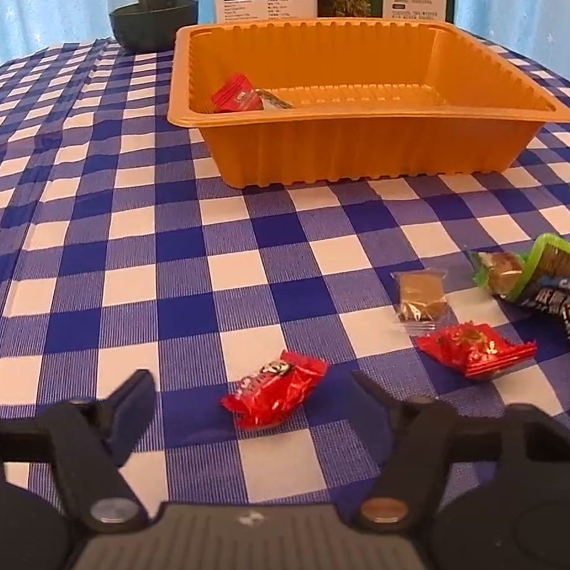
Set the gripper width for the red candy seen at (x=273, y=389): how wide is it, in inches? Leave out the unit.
0.8
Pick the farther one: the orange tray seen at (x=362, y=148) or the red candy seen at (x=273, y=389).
orange tray
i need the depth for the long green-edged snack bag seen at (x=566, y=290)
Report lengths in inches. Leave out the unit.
6.8
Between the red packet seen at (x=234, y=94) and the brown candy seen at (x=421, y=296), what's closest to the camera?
brown candy
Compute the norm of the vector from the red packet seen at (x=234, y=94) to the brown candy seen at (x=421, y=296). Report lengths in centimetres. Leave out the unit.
17.1
